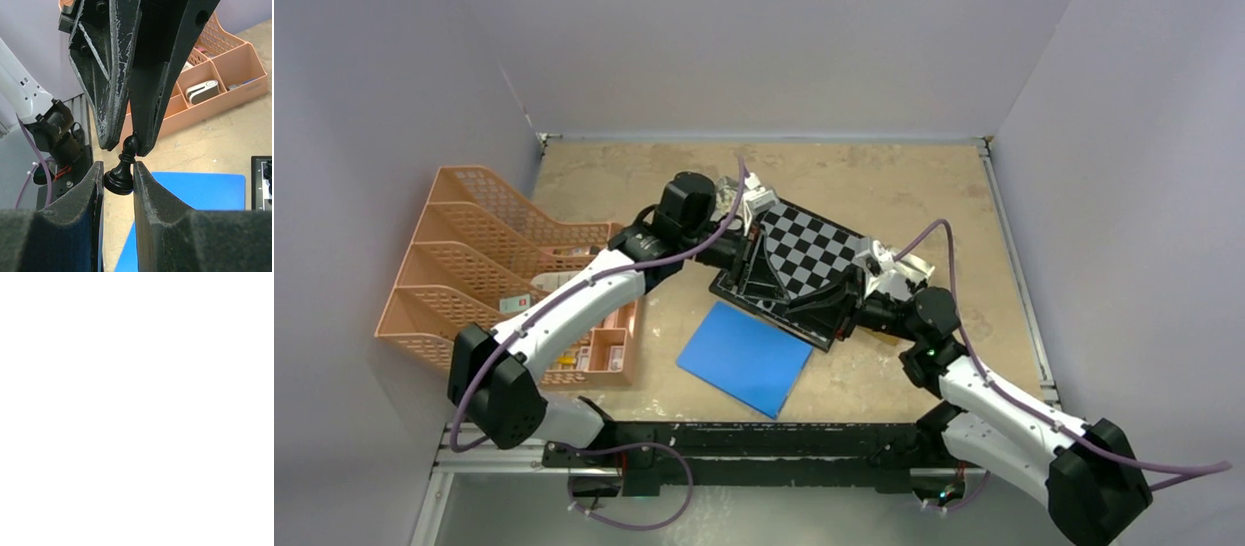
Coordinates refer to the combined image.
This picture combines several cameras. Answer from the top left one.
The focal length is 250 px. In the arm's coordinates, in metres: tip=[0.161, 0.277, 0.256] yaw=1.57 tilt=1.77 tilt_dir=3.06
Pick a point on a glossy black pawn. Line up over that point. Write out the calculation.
Glossy black pawn: at (121, 177)
Going straight down, the gripper lands at: (119, 165)
Error right in the image ≈ 0.004 m
Error up in the image ≈ -0.016 m
Image right, in the arm's axes = (cos(yaw), sin(yaw)) = (cos(1.57), sin(1.57)) = (0.001, 1.000)
Image up, in the arm's axes = (-sin(yaw), cos(yaw)) = (-1.000, 0.001)
Move = error right × image right + error up × image up = 0.004 × (0.001, 1.000) + (-0.016) × (-1.000, 0.001) = (0.016, 0.004) m
Target = tip + move = (0.161, 0.277) + (0.016, 0.004) = (0.177, 0.281) m
Distance to move = √(0.016² + 0.004²) = 0.016 m
Already lined up (within 0.02 m)? 0.016 < 0.02, so yes
